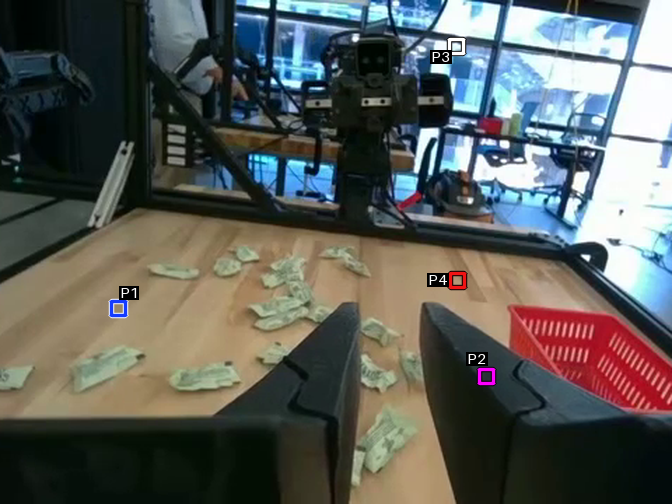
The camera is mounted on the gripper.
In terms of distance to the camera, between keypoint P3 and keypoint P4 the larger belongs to keypoint P3.
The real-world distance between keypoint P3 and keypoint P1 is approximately 176.4 inches.
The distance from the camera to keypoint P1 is 18.1 inches.
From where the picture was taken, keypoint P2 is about 2.7 inches away.
